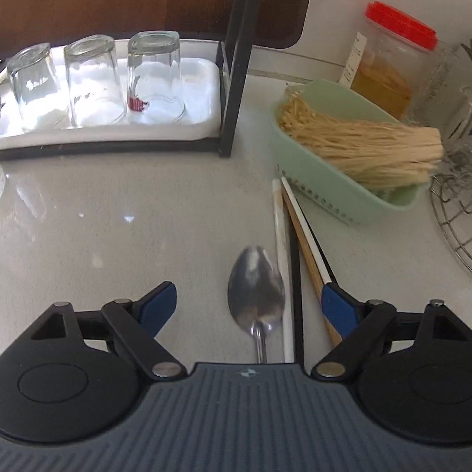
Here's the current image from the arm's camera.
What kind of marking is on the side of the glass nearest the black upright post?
A small red mark
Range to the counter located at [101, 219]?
19.9 cm
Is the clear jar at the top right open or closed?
Closed with a lid
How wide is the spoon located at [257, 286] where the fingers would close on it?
3.8 cm
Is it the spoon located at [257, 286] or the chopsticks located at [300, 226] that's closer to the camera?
The spoon
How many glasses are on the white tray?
Three glasses
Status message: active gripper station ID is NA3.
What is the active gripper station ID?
The active gripper station ID is NA3.
